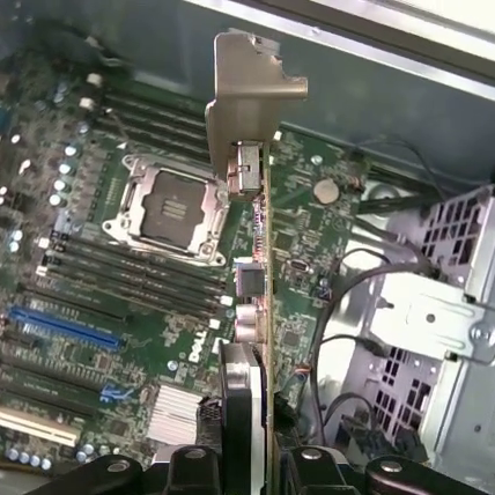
is the CPU socket @ column 174, row 208 thinner than 40 mm across
(yes/no)
Answer:
No
What's the depth of the CPU socket @ column 174, row 208 in this frame (millimeters)?
Answer:
373 mm
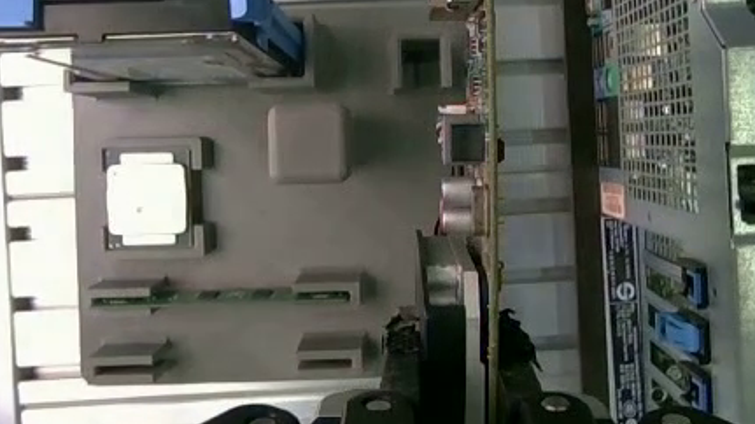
is the square grey block @ column 305, row 128 thinner than 60 mm across
(yes/no)
Answer:
Yes
What's the depth of the square grey block @ column 305, row 128 in this frame (millimeters)?
Answer:
251 mm
